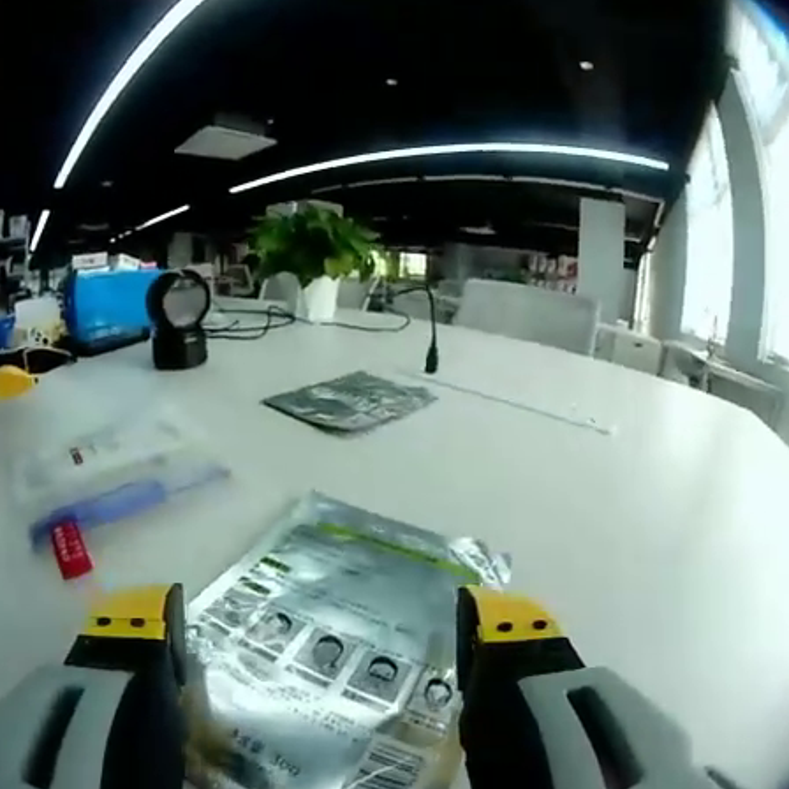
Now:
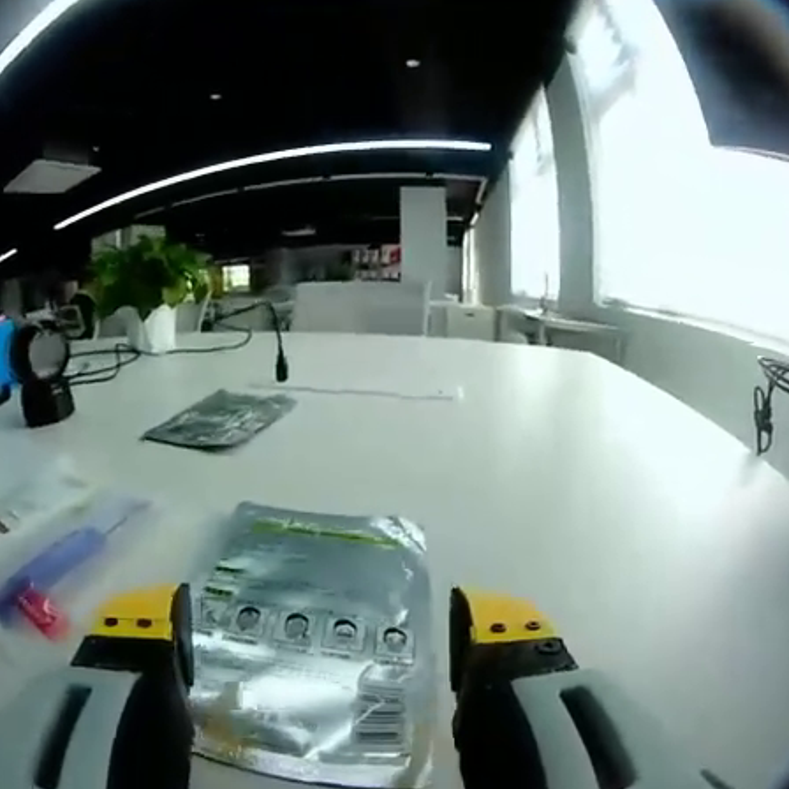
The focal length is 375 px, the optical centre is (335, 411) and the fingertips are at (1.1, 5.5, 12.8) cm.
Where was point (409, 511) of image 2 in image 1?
[502, 539]
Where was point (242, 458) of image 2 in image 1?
[357, 446]
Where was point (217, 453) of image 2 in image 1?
[333, 435]
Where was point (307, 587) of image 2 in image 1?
[355, 607]
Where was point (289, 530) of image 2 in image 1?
[359, 536]
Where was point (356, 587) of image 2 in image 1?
[412, 620]
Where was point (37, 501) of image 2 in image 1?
[124, 441]
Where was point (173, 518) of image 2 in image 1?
[248, 493]
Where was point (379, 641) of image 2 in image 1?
[418, 693]
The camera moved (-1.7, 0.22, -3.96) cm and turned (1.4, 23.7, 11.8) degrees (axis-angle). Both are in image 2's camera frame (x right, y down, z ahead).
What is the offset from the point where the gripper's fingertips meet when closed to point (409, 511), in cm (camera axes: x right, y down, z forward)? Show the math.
Same point in image 1: (502, 539)
Lens distortion: too large to triangulate
Estimated depth ≈ 24.2 cm
Right of the camera ≈ 4.9 cm
Down from the camera ≈ 6.7 cm
From the fingertips = (right, down, depth) - fingertips = (4.9, 6.7, 24.2) - (1.1, 5.5, 12.8) = (3.8, 1.2, 11.4) cm
Is that point where the fingertips would close? no
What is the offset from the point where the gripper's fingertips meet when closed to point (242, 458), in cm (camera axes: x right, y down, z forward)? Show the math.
Same point in image 1: (357, 446)
Lens distortion: small
Corrected for the turn = (357, 446) rotated by (-1.4, -23.7, -11.8) degrees = (205, 469)
Shift in x = 205 - 242 = -37 px
Pixels from centre = 205 - 335 = -130 px
Depth = (focal length × move right - pixels from centre × move ahead) / shift = (375 × (-1.7) - (-130) × (-3.96)) / (-37) = (-637.5 - 514.8) / (-37) = -1152.3 / (-37) = 31.1 cm
Right of the camera ≈ -8.0 cm
Down from the camera ≈ 4.0 cm
From the fingertips = (right, down, depth) - fingertips = (-8.0, 4.0, 31.1) - (1.1, 5.5, 12.8) = (-9.1, -1.5, 18.3) cm
Is that point where the fingertips would close? no
